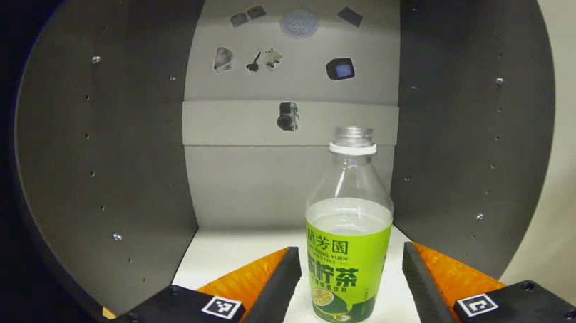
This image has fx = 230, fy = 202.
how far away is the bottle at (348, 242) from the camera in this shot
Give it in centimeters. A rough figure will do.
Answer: 14 cm
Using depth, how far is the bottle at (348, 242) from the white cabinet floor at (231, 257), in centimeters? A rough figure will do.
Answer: 24 cm
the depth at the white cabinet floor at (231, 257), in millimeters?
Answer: 311 mm
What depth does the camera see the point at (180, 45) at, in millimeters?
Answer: 273 mm
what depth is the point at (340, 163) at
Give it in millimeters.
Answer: 148 mm
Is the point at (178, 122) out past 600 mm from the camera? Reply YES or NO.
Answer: NO
